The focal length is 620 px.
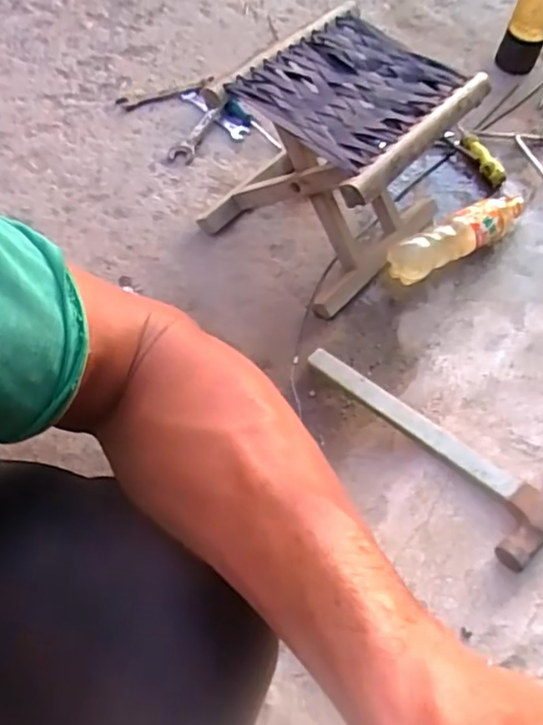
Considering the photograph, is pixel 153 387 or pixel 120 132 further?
pixel 120 132

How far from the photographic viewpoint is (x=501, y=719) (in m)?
0.17

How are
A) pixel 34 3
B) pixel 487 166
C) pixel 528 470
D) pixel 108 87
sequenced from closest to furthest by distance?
pixel 528 470
pixel 487 166
pixel 108 87
pixel 34 3

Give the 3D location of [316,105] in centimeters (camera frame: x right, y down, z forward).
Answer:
(5.3, -30.1, 70.6)

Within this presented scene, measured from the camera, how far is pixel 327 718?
1.815 ft

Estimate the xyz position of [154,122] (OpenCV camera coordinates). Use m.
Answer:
(-0.200, -0.410, 1.027)

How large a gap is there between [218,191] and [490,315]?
1.471 feet

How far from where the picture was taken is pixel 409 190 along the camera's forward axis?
0.99m

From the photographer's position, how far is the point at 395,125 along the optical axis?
0.69 meters

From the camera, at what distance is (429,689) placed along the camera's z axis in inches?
7.36

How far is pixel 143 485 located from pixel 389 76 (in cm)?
63.9

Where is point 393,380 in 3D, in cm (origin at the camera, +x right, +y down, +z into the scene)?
(15.7, 2.2, 80.5)

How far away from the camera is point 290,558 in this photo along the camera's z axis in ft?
0.78

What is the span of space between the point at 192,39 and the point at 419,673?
4.210ft

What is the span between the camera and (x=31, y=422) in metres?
0.28

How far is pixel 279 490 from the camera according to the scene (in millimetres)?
256

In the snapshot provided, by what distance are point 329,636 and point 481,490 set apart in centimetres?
48.4

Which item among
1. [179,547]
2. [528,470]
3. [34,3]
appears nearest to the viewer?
[179,547]

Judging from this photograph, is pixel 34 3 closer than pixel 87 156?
No

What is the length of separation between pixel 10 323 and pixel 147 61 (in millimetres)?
1048

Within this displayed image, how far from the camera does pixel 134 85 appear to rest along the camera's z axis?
1080 mm

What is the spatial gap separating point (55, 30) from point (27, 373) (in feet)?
3.68

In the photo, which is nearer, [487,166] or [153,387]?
[153,387]
